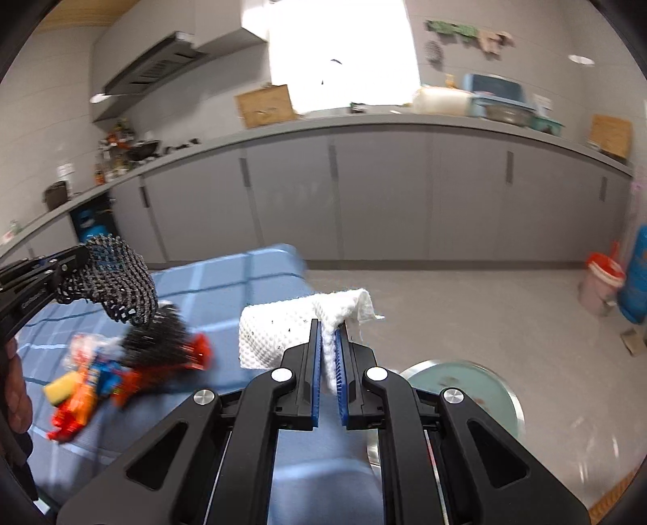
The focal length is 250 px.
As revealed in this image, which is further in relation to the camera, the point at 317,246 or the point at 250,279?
the point at 317,246

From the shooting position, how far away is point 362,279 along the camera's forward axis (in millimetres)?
1240

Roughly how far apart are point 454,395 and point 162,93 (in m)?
2.444

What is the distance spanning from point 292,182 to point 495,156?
0.950 m

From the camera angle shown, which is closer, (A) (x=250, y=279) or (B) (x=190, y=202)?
(A) (x=250, y=279)

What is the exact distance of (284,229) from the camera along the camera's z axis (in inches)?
48.67

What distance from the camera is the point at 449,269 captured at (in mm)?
1181

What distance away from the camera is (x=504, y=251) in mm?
1056

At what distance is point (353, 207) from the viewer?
43.88 inches

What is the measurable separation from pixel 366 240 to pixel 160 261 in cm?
144.6

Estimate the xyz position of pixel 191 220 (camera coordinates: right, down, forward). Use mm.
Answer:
(-785, -266, 1311)

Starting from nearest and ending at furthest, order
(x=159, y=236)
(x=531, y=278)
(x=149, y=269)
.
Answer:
(x=531, y=278), (x=159, y=236), (x=149, y=269)

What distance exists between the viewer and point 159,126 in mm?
1549

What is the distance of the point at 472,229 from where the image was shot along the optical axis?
104.2cm

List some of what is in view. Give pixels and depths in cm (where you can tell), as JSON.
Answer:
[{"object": "round bin", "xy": [465, 387]}, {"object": "white paper towel", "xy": [279, 330], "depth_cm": 13.8}, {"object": "blue checked tablecloth", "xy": [226, 283], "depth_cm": 41.3}]

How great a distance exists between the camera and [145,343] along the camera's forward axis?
238 mm

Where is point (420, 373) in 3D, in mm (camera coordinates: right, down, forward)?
(136, 154, 313)

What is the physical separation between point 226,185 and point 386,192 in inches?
31.09
